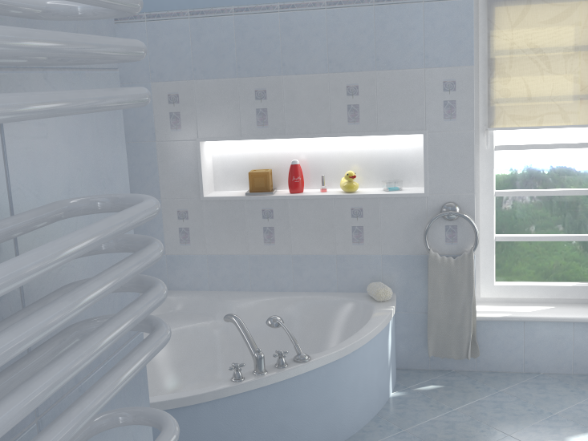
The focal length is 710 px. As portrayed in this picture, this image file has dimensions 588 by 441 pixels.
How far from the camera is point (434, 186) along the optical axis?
149 inches

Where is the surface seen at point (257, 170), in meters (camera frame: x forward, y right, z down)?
(4.09, -0.21, -0.29)

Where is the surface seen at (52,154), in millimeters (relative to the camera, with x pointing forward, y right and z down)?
(720, -244, -67)

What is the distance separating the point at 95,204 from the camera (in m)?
0.67

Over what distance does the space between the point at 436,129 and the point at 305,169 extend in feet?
2.65

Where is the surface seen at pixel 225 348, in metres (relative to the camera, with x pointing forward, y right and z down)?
(3.90, -0.37, 0.70)

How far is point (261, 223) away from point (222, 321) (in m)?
0.59

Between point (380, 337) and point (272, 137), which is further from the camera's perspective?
point (272, 137)

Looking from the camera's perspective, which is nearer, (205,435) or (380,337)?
(205,435)

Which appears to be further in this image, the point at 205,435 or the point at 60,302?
the point at 205,435

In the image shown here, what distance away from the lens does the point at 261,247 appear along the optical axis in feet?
13.3

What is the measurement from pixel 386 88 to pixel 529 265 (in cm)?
129

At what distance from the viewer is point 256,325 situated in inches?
155

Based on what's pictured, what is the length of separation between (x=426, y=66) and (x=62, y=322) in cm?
342

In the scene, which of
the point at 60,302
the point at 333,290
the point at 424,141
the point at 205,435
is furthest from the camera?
the point at 333,290

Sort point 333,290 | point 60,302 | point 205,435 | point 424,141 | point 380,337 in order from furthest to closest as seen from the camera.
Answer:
point 333,290 > point 424,141 > point 380,337 > point 205,435 > point 60,302

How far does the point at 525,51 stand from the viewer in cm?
373

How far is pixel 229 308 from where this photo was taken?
156 inches

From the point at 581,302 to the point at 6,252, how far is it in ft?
12.6

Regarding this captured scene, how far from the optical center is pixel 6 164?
0.65m

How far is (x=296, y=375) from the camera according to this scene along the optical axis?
3.03 meters

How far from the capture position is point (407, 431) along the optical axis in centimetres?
334

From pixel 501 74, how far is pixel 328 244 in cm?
131
